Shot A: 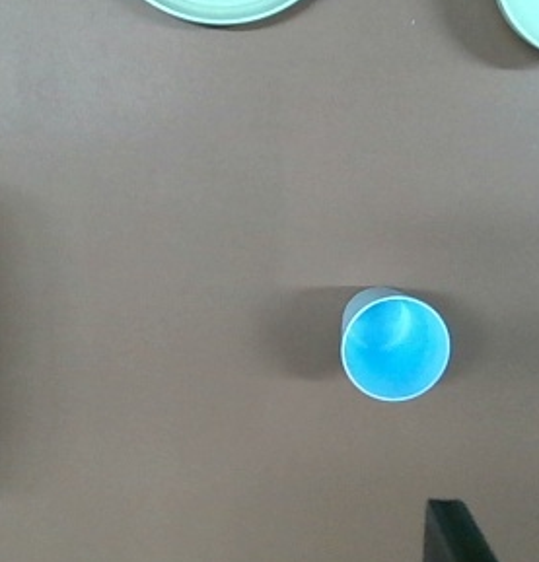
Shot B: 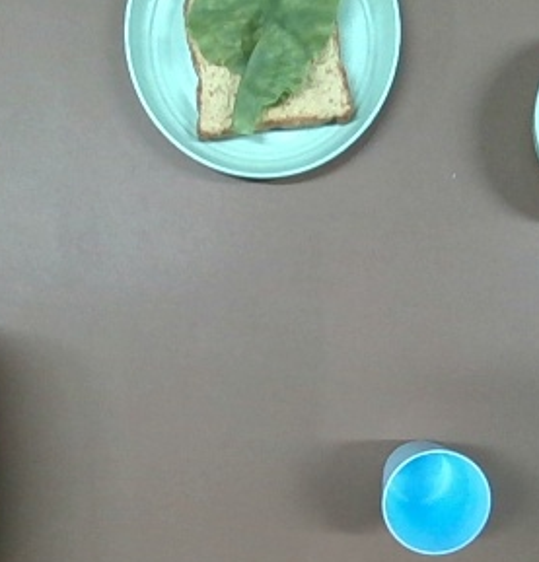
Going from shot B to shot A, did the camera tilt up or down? down
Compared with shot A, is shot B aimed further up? yes
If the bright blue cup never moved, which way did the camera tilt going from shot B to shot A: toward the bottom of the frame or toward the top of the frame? toward the bottom of the frame
